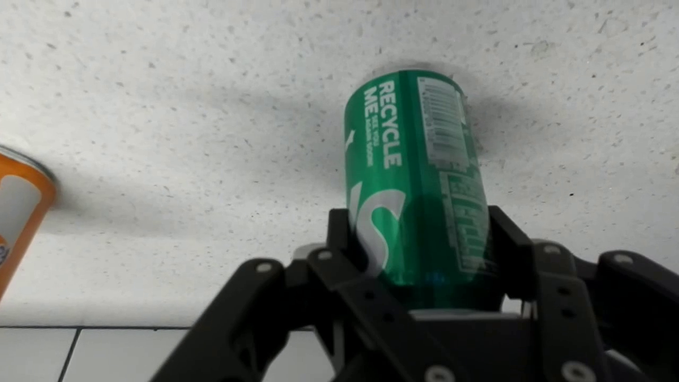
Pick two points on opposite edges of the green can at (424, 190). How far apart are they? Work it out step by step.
Real span ≈ 5.3 cm
Opposite edges: (346, 196), (482, 186)
Apparent span = √((482 − 346)² + (196 − 186)²) = 136 px
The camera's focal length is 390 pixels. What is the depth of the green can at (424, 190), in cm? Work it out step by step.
Depth = focal length × real span ÷ apparent span = 390 × 5.3 ÷ 136 = 15.2 cm
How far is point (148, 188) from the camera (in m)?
0.241
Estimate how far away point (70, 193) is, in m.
0.243
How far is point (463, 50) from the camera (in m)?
0.170
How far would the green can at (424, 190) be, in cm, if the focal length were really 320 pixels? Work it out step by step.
Depth = focal length × real span ÷ apparent span = 320 × 5.3 ÷ 136 = 12.5 cm
